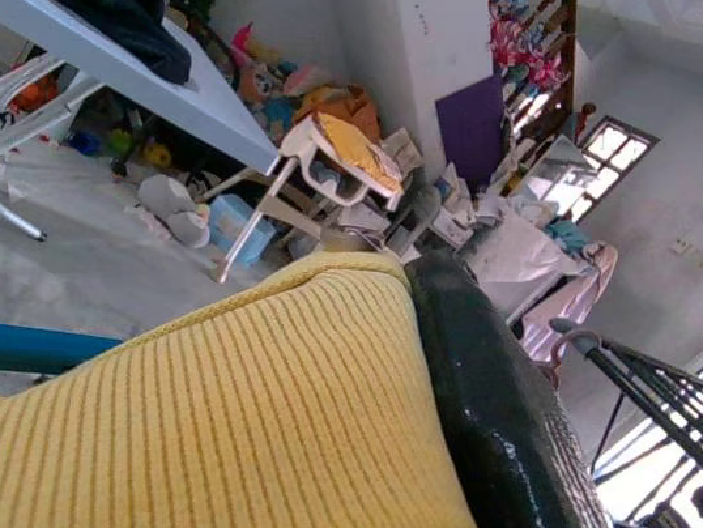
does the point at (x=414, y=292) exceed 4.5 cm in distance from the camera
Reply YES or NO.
YES
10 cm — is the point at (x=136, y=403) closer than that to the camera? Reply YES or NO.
YES
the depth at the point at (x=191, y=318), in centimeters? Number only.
6.7
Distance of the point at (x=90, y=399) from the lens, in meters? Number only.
0.061
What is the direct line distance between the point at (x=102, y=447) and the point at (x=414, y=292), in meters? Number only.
0.047
